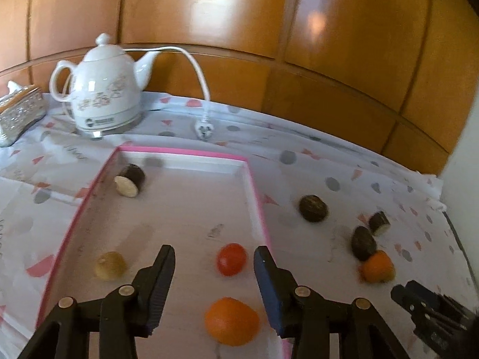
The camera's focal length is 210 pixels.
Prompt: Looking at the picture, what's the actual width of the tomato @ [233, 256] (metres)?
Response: Approx. 0.027 metres.

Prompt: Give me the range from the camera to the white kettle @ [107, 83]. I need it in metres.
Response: Approx. 0.293 metres.

